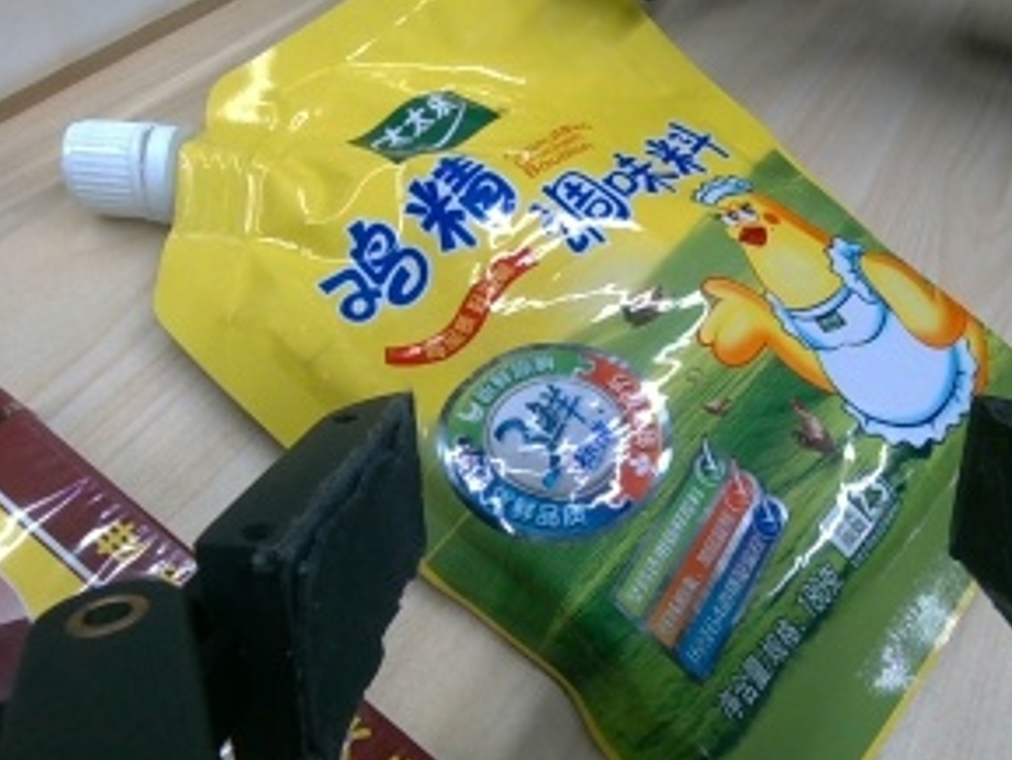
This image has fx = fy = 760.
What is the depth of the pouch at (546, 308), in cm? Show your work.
Real size ≈ 20.0 cm
Edge pixels: (271, 50), (929, 668)
Size in pixels = √((929 - 271)² + (668 - 50)²) = 903 px
Depth = focal length × real size / size in pixels = 760 × 20.0 / 903 = 16.8 cm
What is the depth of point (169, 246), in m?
0.15
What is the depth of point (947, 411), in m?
0.16
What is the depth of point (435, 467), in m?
0.14
